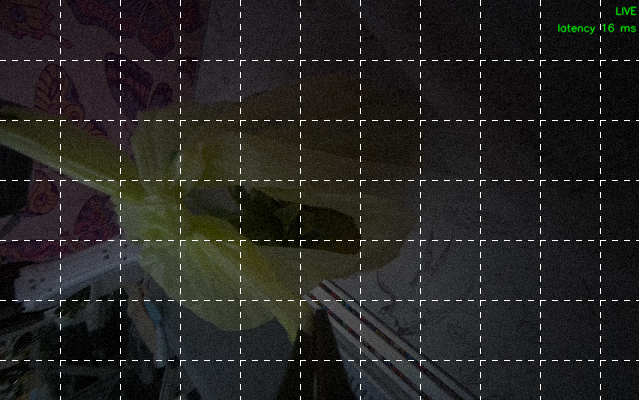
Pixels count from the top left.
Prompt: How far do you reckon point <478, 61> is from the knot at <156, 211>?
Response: about 32.4 cm

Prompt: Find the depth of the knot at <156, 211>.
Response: about 10.1 cm

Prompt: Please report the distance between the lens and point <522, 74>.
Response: about 22.8 cm

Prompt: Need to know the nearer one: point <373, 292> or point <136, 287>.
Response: point <373, 292>

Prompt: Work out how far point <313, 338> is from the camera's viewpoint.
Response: about 7.7 cm

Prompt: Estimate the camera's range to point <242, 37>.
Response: about 45.4 cm

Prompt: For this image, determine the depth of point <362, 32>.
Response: about 31.9 cm

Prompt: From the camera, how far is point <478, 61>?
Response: about 24.6 cm

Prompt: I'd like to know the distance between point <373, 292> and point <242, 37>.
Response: about 50.4 cm

